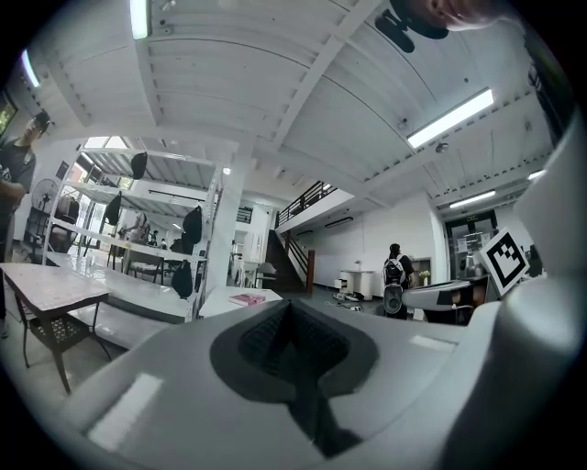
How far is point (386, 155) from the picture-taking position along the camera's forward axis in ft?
6.22

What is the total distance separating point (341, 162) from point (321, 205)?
1.94 m

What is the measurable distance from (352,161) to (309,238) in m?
4.88

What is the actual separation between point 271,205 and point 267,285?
649.5 centimetres

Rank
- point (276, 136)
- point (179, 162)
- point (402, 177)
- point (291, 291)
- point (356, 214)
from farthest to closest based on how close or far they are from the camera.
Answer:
1. point (356, 214)
2. point (291, 291)
3. point (402, 177)
4. point (276, 136)
5. point (179, 162)

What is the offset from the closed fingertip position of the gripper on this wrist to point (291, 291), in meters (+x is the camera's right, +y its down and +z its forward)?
(0.040, 1.720, 3.808)

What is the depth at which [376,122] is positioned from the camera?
138.1 cm

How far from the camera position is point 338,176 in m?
2.52

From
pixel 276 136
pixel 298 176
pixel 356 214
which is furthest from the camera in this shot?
pixel 298 176

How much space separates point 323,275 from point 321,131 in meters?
5.05

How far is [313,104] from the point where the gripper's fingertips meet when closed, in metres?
2.05

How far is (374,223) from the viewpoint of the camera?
12.337 ft

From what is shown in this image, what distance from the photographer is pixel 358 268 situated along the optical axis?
13.104 feet

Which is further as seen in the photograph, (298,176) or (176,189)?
(298,176)

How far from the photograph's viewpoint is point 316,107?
137.2 cm

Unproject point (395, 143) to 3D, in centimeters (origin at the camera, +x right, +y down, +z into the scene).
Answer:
(164.5, -137.3, 160.7)

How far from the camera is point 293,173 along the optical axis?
800.6cm

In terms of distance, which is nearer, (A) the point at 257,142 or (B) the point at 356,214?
(A) the point at 257,142

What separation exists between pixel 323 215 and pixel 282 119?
121.31 inches

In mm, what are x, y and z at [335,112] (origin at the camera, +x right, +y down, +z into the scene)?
(585, -1535, 1393)

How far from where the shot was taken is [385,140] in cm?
162.0

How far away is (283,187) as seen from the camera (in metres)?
8.52

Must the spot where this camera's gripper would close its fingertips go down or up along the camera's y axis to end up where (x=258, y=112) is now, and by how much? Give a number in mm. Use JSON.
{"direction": "up", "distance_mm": 1651}

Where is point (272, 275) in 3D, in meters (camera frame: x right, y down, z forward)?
(-0.419, 1.099, 3.347)

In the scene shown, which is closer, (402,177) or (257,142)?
(257,142)

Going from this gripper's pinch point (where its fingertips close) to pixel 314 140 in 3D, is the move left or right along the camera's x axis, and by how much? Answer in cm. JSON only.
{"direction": "right", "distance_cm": 37.7}

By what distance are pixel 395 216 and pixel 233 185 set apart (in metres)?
3.85
